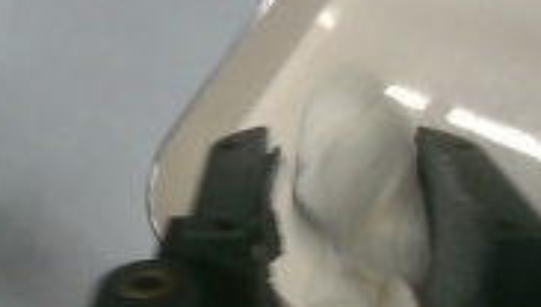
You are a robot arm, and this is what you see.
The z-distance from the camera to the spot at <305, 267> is 17.3 centimetres.
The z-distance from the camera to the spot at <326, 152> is 10.9 centimetres.
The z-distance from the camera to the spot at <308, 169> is 11.2 centimetres.
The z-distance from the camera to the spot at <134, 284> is 7.1 centimetres.
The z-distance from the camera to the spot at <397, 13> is 20.8 centimetres.
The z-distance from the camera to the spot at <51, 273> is 22.9 centimetres.
